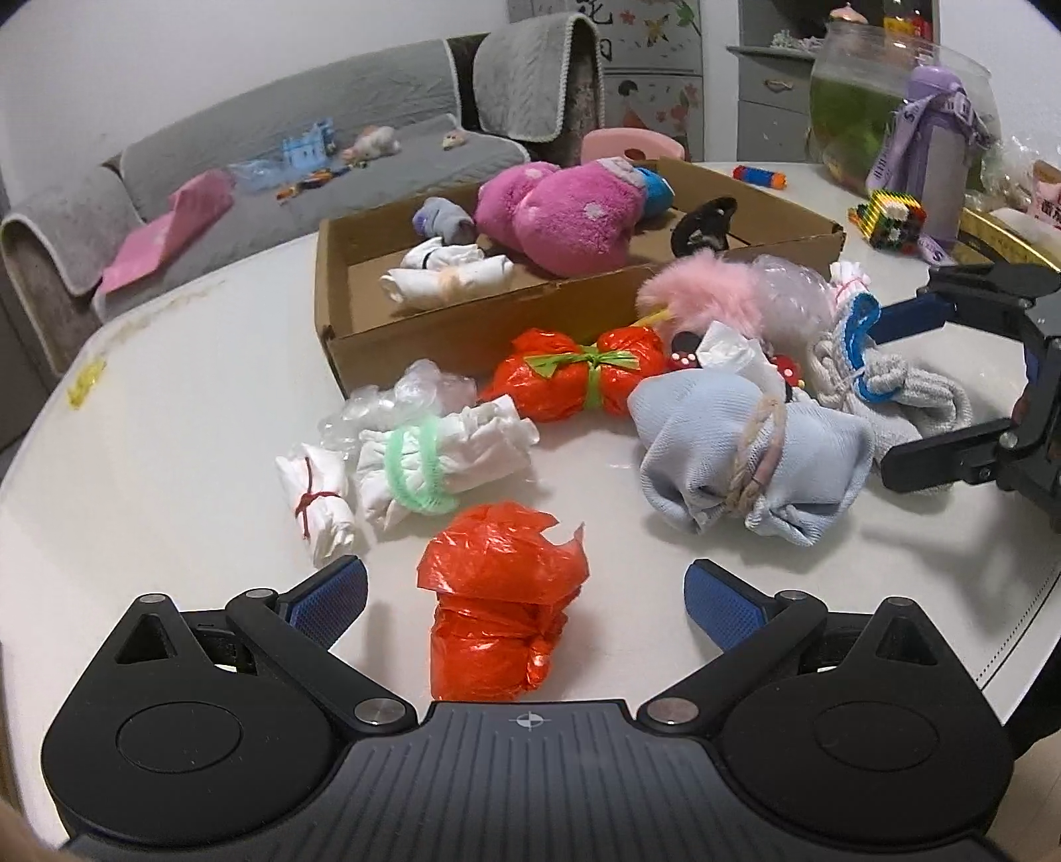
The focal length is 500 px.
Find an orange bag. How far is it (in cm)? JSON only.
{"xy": [502, 581], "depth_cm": 11.2}
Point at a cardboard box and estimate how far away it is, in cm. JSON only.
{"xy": [370, 339], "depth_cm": 20.4}
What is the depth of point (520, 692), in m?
0.12
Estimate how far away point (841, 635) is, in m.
0.08
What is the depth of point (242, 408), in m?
0.26
